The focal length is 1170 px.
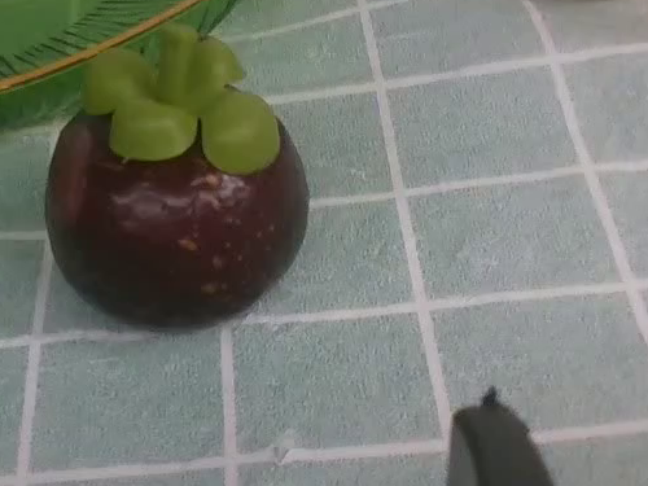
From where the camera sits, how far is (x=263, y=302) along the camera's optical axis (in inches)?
11.43

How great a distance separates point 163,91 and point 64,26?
14.3 centimetres

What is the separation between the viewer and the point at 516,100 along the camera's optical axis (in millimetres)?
334

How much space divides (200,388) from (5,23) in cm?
17.6

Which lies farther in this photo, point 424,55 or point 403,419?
point 424,55

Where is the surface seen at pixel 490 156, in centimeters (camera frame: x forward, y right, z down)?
(32.0, 4.4, -2.3)

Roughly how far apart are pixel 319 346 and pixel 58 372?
63 mm

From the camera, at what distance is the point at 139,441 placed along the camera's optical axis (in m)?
0.264

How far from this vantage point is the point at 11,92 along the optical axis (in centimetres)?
30.5

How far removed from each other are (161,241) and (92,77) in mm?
44

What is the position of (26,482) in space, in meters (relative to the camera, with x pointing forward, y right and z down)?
(0.259, -0.066, 0.054)

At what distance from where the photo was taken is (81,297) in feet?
0.970

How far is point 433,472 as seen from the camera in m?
0.254

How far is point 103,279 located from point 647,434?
12.0 centimetres

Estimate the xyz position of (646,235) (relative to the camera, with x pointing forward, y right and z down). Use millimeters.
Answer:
(296, 76, -2)

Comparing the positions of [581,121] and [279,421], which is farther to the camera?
[581,121]

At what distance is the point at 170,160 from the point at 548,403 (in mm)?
97

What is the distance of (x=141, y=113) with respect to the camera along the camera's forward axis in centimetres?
25.0

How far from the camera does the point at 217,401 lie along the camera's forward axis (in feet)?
0.886

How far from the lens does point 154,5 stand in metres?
0.383

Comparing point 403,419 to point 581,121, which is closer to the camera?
point 403,419
